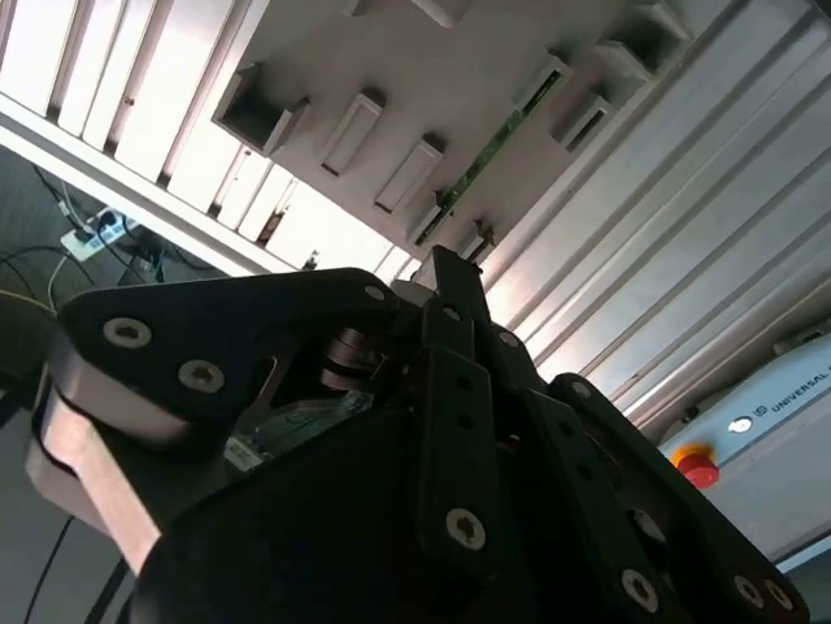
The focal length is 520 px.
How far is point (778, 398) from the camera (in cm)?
39.1
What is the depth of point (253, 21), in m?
0.309
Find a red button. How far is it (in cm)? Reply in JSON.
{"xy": [696, 467], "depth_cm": 40.8}
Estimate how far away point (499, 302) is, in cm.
40.4
